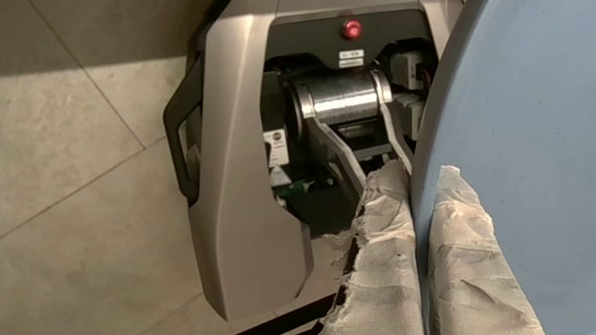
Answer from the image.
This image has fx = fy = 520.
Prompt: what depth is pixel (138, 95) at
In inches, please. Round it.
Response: Depth: 38 inches.

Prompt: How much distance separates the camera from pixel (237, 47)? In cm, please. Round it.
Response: Pixel (237, 47) sits about 76 centimeters away.

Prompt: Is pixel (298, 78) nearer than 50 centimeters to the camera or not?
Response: no

